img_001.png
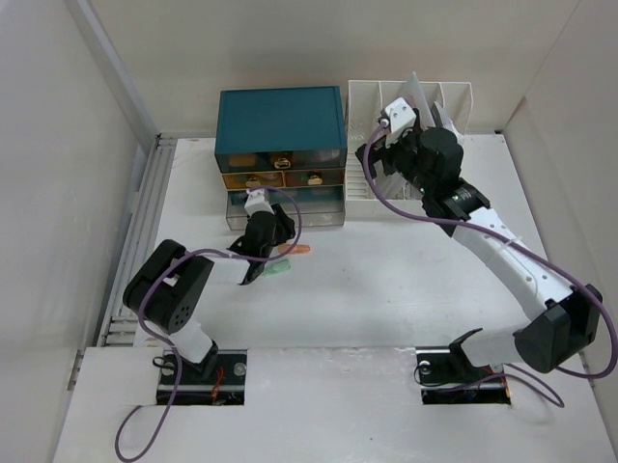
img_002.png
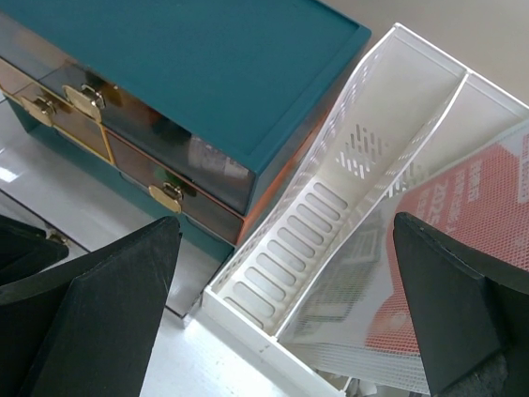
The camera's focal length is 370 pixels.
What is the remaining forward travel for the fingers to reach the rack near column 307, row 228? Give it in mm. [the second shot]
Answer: about 190 mm
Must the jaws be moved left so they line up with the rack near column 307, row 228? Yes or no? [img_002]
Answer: no
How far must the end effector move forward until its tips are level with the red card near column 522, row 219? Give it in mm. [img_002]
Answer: about 57 mm
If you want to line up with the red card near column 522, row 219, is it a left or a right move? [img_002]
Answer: right
